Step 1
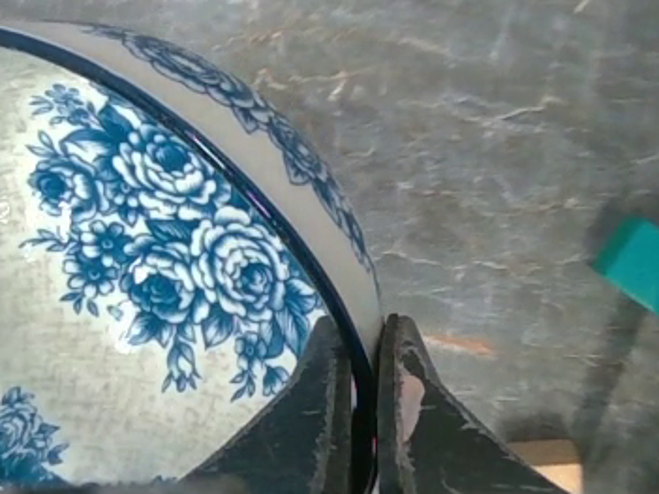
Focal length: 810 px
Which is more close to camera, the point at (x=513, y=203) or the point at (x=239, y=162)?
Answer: The point at (x=239, y=162).
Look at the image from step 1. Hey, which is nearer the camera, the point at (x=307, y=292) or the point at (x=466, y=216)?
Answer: The point at (x=307, y=292).
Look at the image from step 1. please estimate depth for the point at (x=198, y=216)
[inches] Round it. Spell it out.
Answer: Seven inches.
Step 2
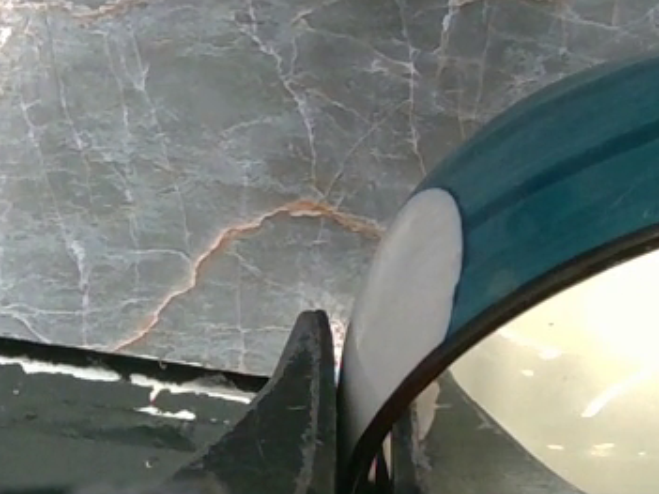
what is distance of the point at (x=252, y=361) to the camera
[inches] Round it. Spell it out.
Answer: Nine inches.
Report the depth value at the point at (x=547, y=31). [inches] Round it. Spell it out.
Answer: Eight inches.
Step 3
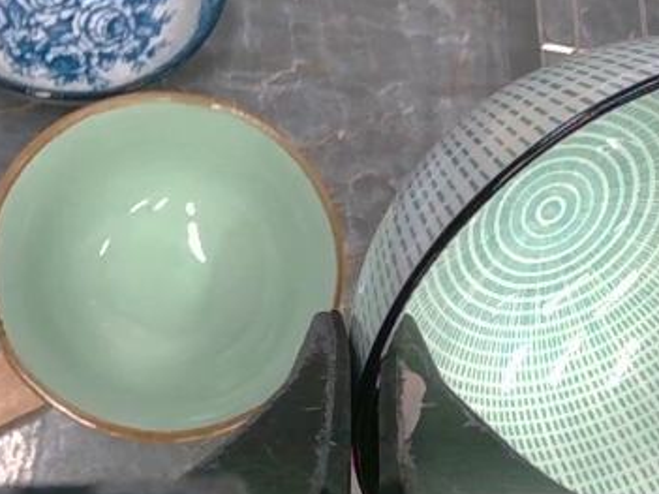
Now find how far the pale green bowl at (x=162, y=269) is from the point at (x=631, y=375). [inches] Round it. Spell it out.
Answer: Seven inches.
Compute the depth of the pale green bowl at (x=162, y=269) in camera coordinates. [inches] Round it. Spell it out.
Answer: Twelve inches.
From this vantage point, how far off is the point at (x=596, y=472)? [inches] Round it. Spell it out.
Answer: Seven inches.
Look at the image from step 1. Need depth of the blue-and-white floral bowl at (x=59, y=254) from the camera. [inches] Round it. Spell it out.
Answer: Seven inches.
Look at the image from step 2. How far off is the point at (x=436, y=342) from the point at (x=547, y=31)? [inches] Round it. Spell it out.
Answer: Six inches.
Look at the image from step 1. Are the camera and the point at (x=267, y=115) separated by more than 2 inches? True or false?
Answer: True.
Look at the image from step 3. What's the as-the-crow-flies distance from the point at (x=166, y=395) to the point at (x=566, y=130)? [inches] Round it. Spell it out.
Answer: Eight inches.
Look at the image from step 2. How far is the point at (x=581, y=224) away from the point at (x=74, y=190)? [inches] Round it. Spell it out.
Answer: Six inches.
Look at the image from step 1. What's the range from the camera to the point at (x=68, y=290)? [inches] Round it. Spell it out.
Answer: Seven inches.
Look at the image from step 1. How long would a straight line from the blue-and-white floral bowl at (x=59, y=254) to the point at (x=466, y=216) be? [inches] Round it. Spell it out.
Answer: Seven inches.
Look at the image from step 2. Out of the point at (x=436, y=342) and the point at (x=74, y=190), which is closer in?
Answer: The point at (x=436, y=342).
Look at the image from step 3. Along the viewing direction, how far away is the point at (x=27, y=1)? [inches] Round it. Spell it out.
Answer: Thirteen inches.
